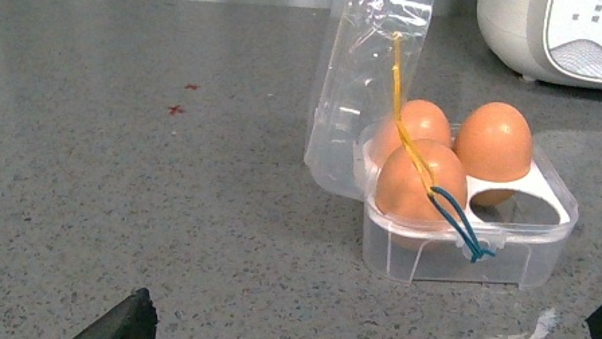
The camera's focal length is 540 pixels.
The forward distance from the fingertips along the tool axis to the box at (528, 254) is 11.7 cm.
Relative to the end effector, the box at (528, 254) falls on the right.
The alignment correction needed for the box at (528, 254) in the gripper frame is 8.2 cm right and 7.3 cm down.
